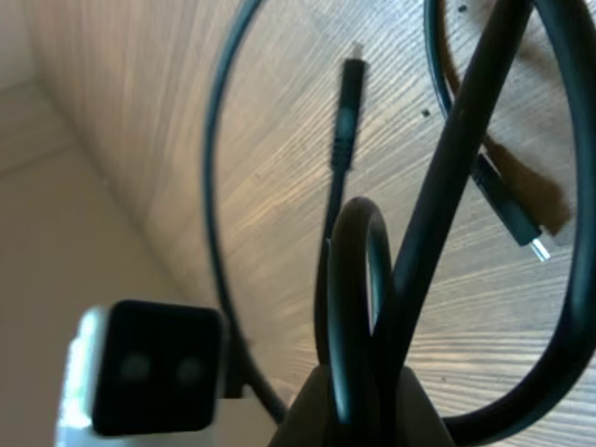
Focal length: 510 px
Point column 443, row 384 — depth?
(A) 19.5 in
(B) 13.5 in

B

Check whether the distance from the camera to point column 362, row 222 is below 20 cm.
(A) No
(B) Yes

B

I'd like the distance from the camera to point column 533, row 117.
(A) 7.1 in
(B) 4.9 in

A

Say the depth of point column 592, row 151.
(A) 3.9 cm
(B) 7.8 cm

B

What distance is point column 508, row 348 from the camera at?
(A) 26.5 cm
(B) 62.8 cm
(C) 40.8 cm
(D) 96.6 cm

A

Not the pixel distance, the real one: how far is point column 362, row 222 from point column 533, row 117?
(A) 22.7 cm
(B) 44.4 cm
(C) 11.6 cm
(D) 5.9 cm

C

